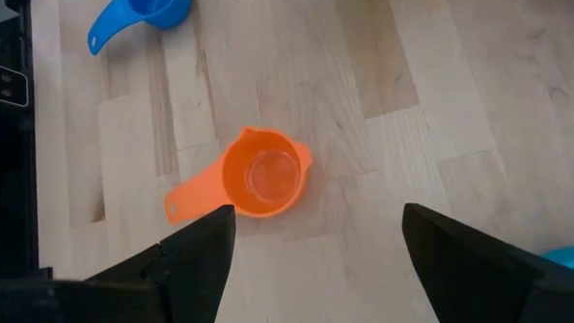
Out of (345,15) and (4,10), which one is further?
(4,10)

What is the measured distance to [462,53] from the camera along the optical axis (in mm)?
264

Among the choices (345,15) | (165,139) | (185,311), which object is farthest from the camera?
(165,139)

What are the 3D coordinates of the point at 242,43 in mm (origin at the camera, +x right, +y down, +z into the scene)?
(-45, -120, 318)

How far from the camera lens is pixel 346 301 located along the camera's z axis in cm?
25.6

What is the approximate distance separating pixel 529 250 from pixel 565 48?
0.530ft

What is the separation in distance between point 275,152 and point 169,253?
21.8 centimetres

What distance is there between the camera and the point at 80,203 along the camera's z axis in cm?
33.9

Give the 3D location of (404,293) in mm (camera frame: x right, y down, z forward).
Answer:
(94, 105, 246)

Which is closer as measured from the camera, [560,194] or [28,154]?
[560,194]

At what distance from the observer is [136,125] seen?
0.335m

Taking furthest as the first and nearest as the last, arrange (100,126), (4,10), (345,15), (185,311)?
(4,10) > (100,126) > (345,15) > (185,311)

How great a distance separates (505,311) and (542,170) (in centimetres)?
23.1

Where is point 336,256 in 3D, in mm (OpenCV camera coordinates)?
(42, 81, 264)

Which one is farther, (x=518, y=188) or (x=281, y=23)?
(x=281, y=23)

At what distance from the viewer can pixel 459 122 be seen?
25.6 centimetres

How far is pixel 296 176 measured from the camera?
27.8cm

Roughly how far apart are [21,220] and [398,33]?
0.450 m

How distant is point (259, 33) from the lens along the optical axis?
316mm

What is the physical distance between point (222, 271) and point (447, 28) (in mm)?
282

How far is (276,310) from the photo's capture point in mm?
269

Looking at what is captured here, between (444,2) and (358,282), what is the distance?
25.4cm

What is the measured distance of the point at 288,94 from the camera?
29.7 centimetres
